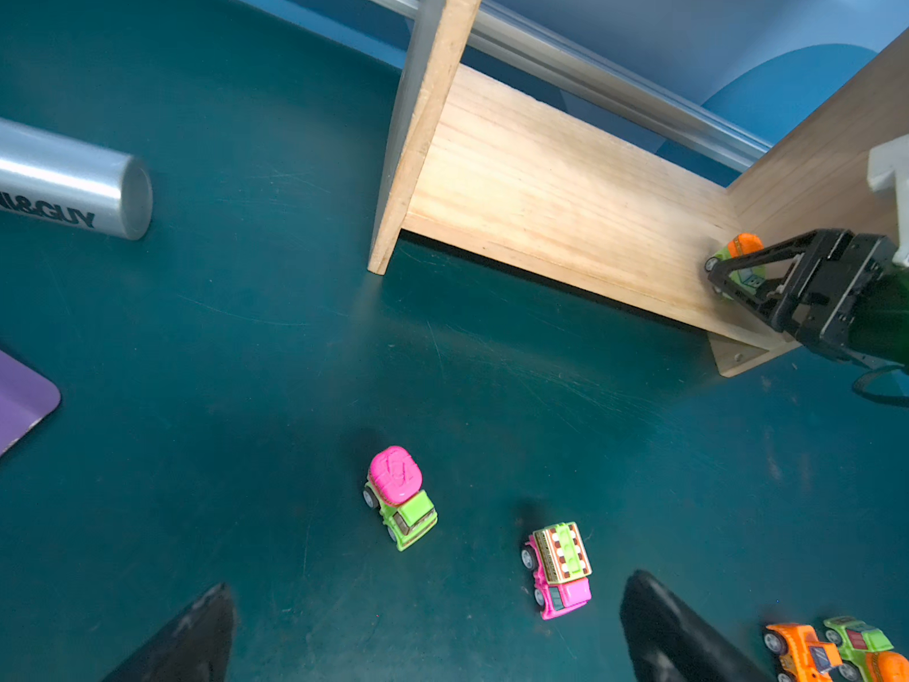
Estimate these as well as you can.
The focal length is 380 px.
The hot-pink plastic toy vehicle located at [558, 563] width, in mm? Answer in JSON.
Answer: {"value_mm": 35}
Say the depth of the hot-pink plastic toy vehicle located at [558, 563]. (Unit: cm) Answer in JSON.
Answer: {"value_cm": 22.8}
